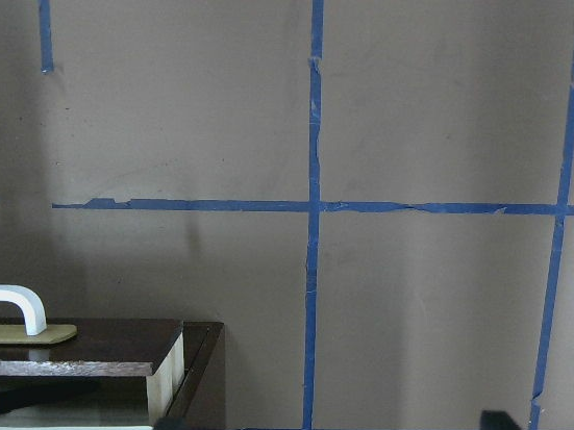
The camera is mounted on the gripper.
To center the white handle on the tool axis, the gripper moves 211 millimetres left and 2 millimetres up.
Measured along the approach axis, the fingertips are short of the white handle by 194 millimetres.
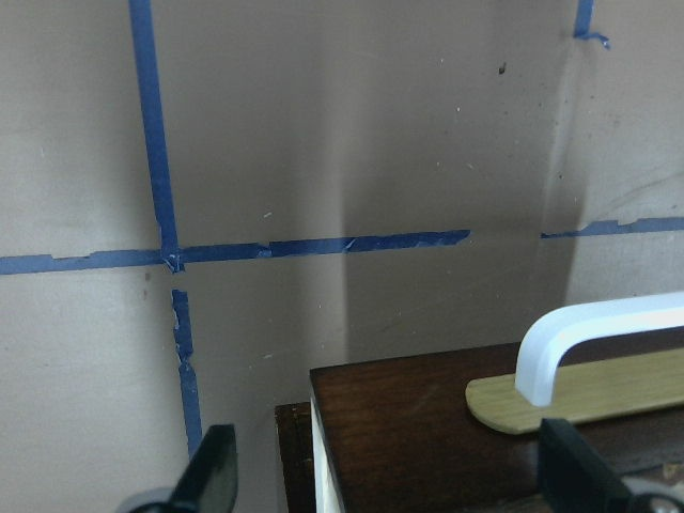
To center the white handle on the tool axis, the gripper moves 78 millimetres right and 25 millimetres up.
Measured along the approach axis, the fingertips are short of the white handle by 43 millimetres.
